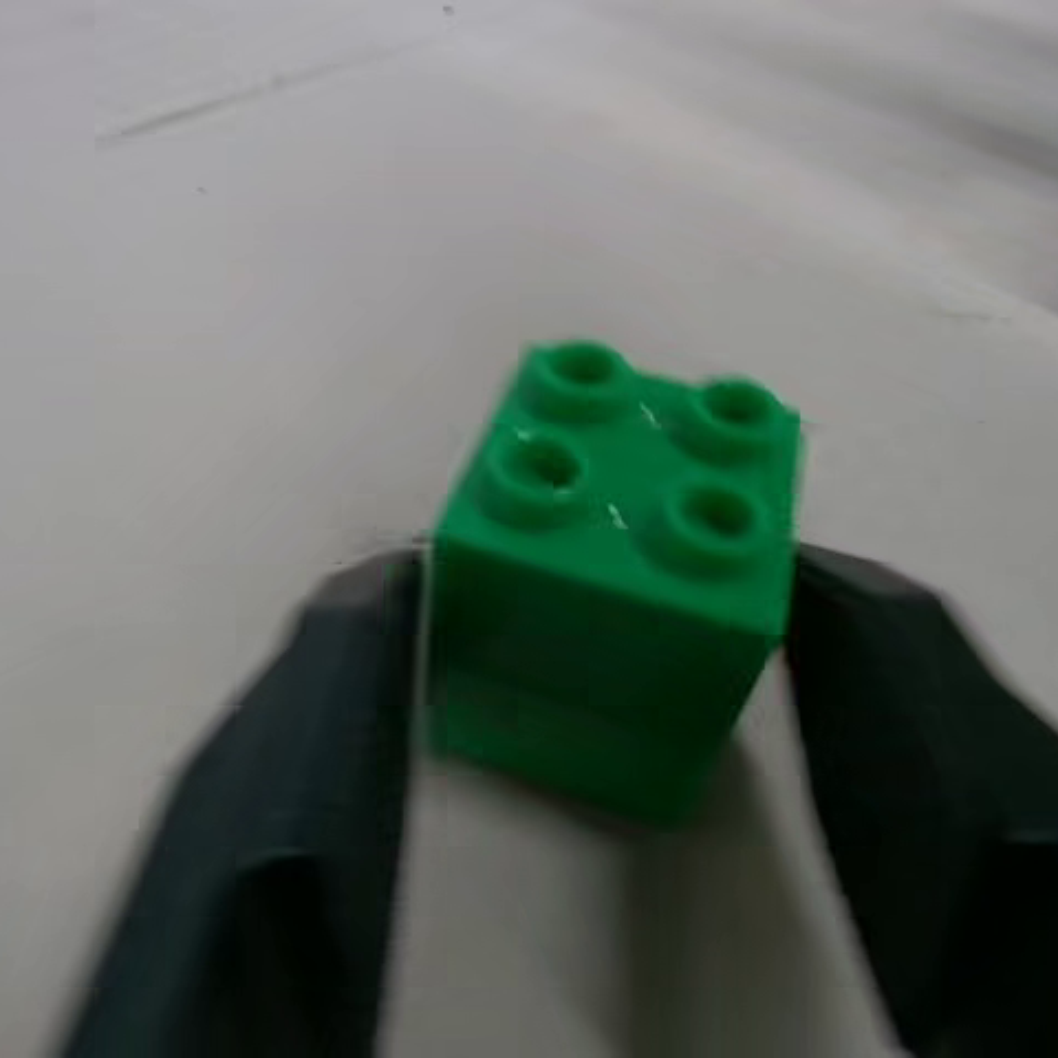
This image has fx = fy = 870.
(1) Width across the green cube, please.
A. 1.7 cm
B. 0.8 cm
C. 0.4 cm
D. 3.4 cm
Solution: D.
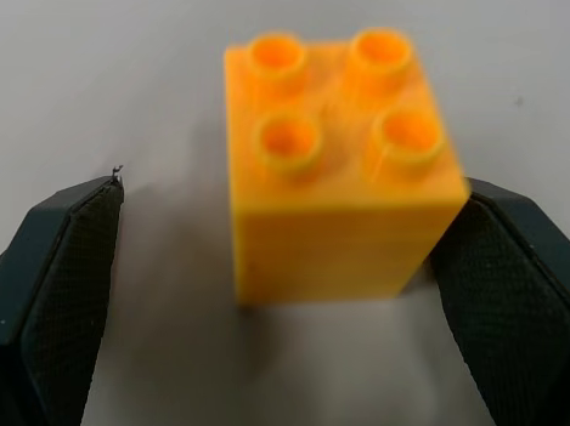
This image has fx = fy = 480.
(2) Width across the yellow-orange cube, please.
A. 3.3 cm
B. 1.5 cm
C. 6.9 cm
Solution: A.
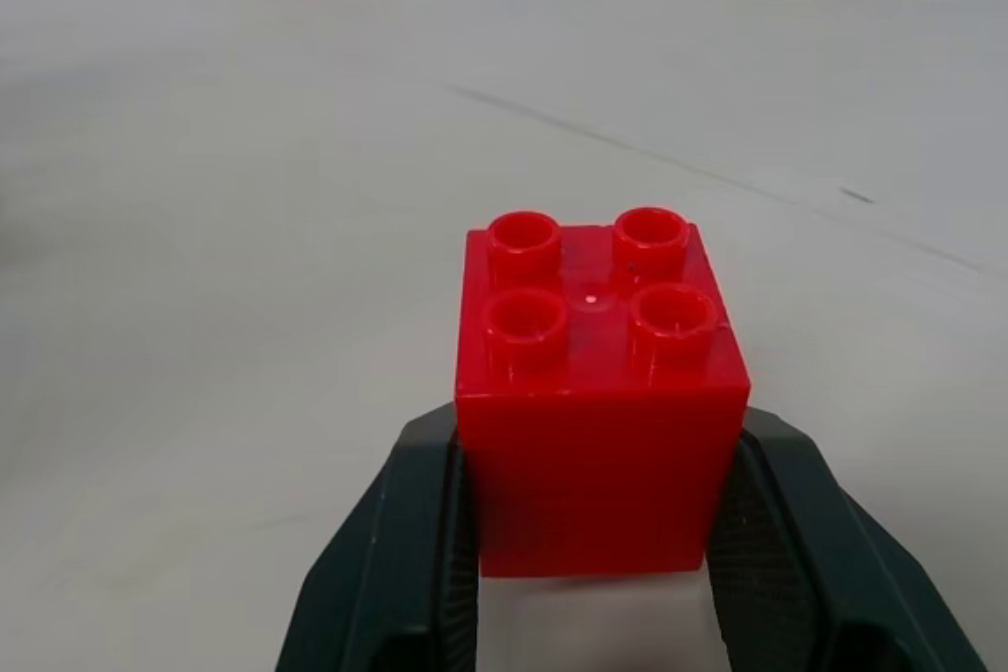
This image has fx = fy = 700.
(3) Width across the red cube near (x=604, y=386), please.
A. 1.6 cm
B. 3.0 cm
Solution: B.
